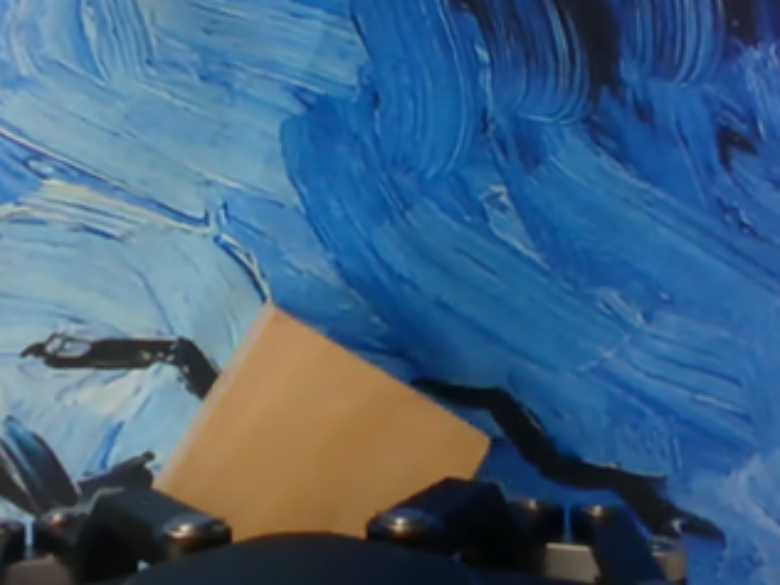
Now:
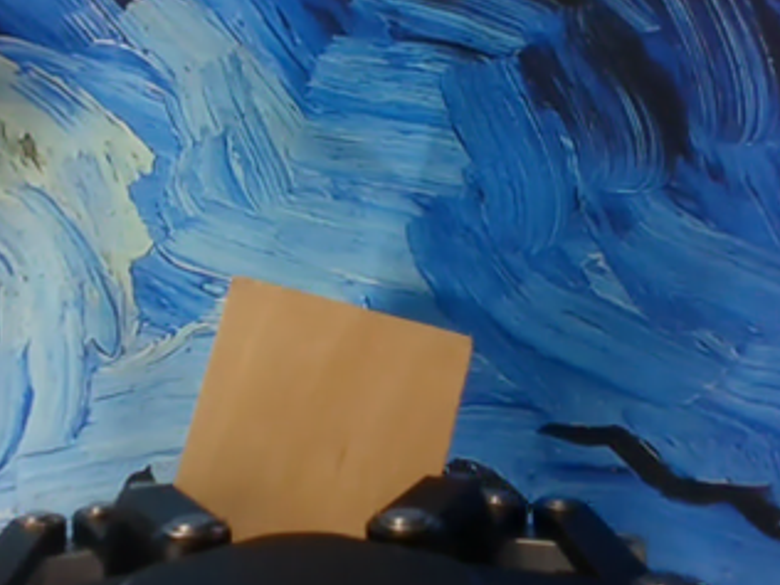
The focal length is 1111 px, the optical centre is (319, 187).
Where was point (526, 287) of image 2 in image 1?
[415, 215]
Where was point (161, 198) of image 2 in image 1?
out of view
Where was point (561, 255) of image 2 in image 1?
[459, 183]
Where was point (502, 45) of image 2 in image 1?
out of view
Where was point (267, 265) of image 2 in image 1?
[111, 145]
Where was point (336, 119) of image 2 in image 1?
out of view
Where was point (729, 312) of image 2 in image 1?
[640, 271]
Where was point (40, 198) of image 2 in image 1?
out of view
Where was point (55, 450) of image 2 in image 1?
out of view
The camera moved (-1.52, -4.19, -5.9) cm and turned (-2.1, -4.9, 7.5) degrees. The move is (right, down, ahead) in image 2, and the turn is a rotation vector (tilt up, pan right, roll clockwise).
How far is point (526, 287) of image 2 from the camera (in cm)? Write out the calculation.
Match in image 1: (415, 215)
Lens distortion: small
Corrected for the turn = (415, 215) rotated by (2.1, 4.9, -7.5) degrees = (512, 155)
Disparity in y = 155 - 287 = -132 px
Pixels from centre = 155 - 187 = -32 px
Depth = (focal length · move down - pixels from centre · move ahead) / disparity = (1111 · (-4.19) - (-32) · (-5.9)) / (-132) = (-4655.09 - 188.8) / (-132) = -4843.89 / (-132) = 36.7 cm
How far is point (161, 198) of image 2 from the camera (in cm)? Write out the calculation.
Match in image 1: out of view, so can't triangulate
Depth by eye ≈ 36.2 cm
